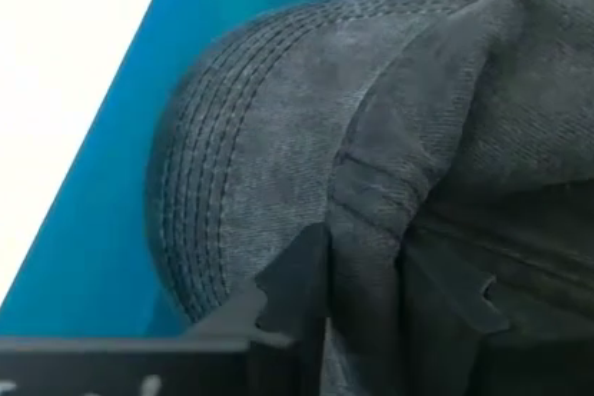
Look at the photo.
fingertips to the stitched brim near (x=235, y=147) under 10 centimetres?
yep
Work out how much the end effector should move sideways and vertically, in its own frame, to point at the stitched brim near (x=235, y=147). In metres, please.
left 0.031 metres; up 0.020 metres
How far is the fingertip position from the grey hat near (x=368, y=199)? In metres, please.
~0.022 metres
